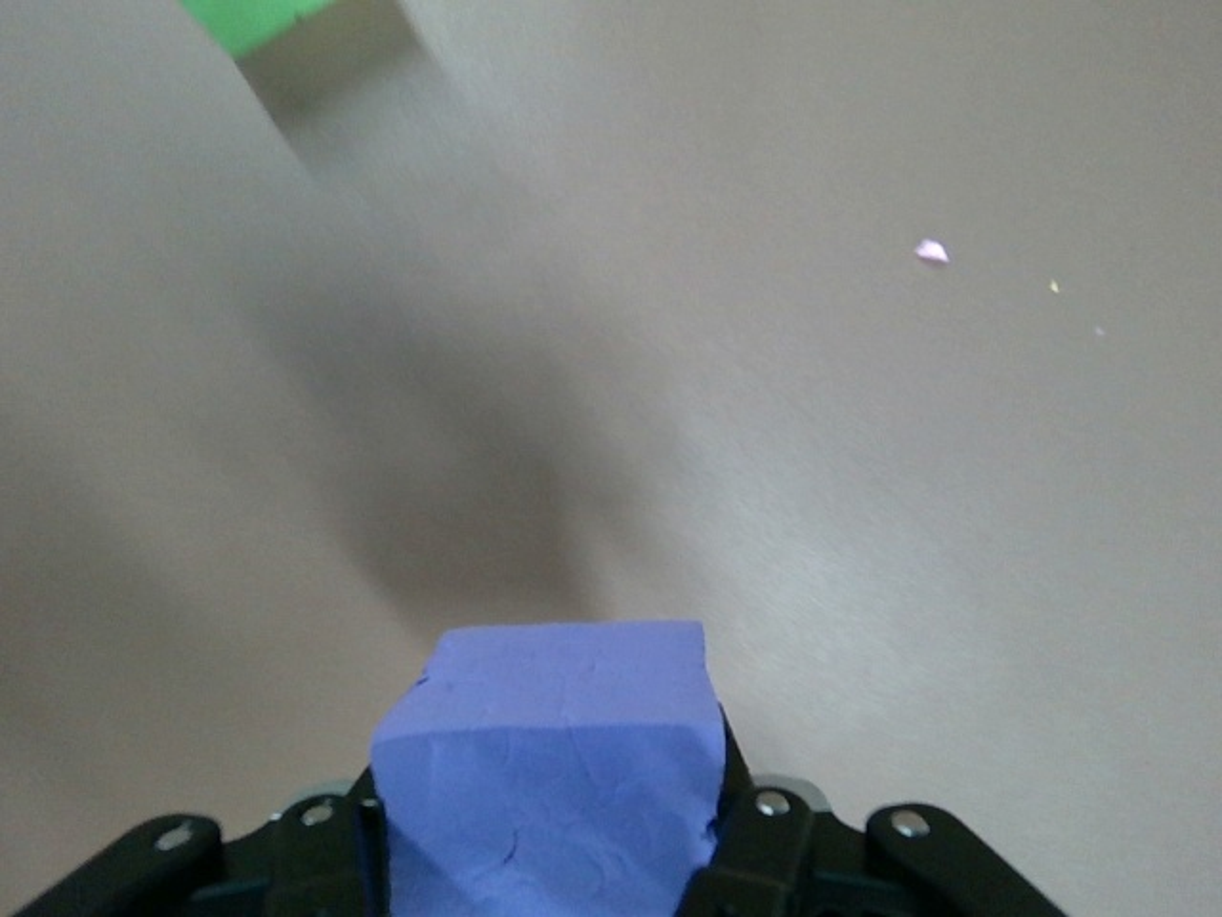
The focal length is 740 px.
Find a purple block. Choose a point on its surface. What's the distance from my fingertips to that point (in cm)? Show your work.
Where the fingertips would meet: pixel (566, 730), depth ≈ 16.4 cm
Purple block: pixel (548, 765), depth ≈ 13.1 cm
Ahead = object depth − fingertip depth = 13.1 − 16.4 = -3.3 cm
Right of the fingertips ≈ -0.1 cm
Down from the fingertips ≈ -0.6 cm
Total distance = √(ahead² + right² + down²) = √((-3.3)² + (-0.1)² + (-0.6)²) = 3.4 cm
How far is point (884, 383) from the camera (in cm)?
26.9
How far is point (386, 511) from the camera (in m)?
0.273
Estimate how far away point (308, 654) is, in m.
0.276
